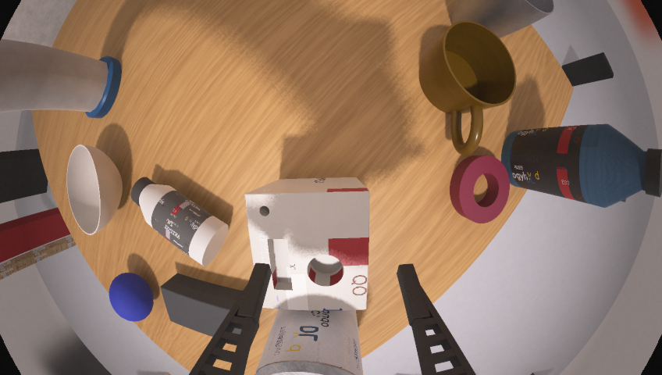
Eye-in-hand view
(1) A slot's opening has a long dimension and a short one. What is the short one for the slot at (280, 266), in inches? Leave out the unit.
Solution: 0.5
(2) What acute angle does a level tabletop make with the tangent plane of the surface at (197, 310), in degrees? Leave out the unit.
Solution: 0
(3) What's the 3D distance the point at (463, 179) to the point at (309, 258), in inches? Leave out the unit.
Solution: 5.7
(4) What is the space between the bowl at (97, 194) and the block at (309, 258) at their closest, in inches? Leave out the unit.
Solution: 7.6
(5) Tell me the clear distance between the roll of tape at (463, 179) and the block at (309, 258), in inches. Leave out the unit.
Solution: 3.6
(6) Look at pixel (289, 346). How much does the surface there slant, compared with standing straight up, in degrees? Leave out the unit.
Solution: 0
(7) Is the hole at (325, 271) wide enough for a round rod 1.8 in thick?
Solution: no
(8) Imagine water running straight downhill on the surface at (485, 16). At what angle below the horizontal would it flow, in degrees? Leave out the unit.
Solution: 84
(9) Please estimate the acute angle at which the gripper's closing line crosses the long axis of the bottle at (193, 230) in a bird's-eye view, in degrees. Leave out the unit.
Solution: 28
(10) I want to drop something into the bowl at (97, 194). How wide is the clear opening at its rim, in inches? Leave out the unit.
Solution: 4.1
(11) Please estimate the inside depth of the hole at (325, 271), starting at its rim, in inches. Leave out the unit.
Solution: 0.6
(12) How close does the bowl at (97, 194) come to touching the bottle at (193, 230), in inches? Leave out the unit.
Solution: 1.5
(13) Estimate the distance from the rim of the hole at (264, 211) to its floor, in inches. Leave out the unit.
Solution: 0.4
